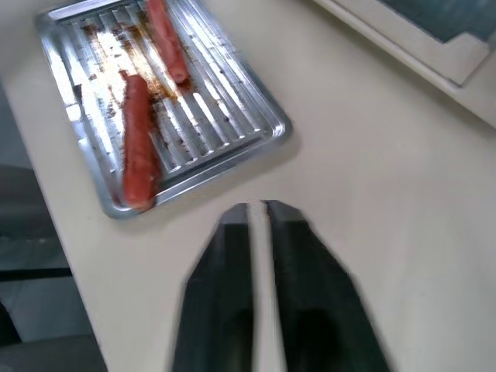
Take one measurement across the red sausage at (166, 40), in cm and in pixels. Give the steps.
Real size ≈ 1.9 cm
Edges: (157, 44), (176, 37)
Size in pixels = √((176 − 157)² + (44 − 37)²) = 20 px
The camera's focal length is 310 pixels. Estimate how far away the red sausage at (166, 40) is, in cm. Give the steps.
Distance = focal length × real size ÷ size in pixels = 310 × 1.9 ÷ 20 = 29.4 cm
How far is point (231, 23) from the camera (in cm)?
29.6
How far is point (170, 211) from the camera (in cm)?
20.9
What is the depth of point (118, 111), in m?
0.242
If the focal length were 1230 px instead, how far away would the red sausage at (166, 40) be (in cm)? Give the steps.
Distance = focal length × real size ÷ size in pixels = 1230 × 1.9 ÷ 20 = 116.8 cm
